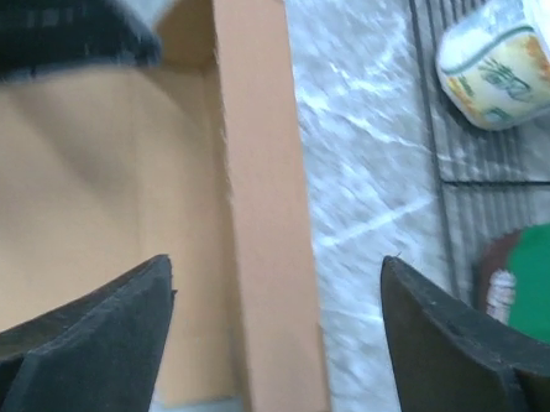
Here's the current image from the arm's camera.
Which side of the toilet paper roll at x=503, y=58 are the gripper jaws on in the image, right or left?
Left.
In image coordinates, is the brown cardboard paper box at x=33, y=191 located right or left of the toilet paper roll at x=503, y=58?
Left.
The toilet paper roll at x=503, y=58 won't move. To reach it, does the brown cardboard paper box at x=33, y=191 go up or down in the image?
Up.
